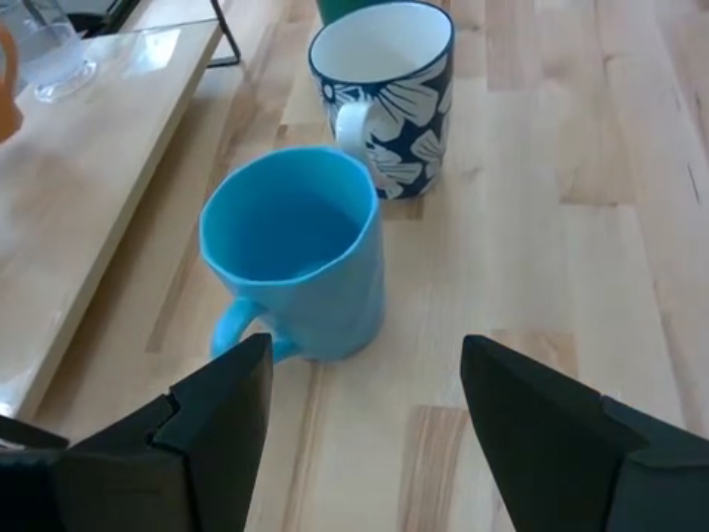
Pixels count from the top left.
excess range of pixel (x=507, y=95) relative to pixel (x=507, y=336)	11.6 cm
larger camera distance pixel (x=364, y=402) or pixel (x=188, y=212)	Pixel (x=188, y=212)
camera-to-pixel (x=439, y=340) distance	28.0 cm
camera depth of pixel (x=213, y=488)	6.7 cm
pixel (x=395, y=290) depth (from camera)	30.5 cm
